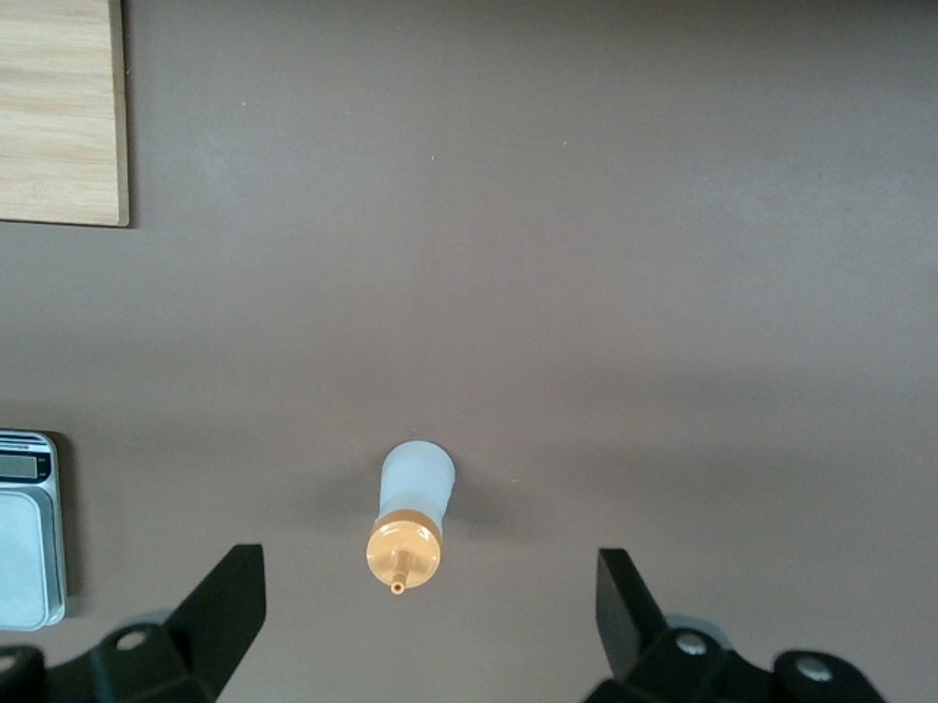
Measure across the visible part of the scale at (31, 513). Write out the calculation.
True span ≈ 19.8 cm
Opposite edges: (32, 432), (32, 629)
Apparent span = 629 - 432 = 197 px
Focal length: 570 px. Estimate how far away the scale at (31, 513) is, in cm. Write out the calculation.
Distance from the camera = focal length · true span / apparent span = 570 · 19.8 / 197 = 57.3 cm
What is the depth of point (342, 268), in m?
0.53
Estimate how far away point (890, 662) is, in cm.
58.1
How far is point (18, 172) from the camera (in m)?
0.50
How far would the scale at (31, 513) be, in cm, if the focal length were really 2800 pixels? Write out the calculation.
Distance from the camera = focal length · true span / apparent span = 2800 · 19.8 / 197 = 281.4 cm
